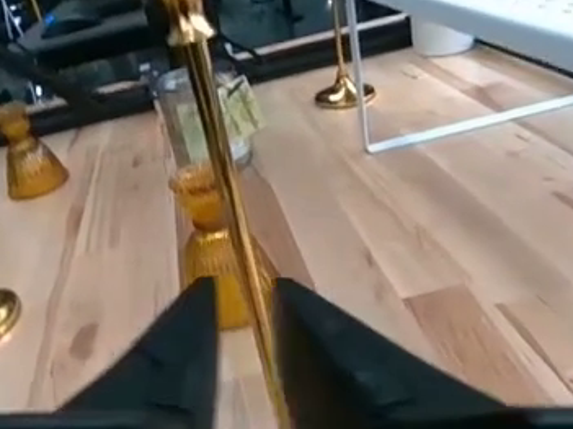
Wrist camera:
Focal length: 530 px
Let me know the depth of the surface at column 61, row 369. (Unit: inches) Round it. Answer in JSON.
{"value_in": 12}

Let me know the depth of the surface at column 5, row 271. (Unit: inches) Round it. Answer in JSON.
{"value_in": 16}

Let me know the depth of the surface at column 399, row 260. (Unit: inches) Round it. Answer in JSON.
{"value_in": 14}

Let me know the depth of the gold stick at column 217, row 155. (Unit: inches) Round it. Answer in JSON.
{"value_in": 5}

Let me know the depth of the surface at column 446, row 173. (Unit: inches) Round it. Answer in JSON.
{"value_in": 18}

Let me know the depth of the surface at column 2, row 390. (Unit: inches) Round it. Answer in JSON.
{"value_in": 12}

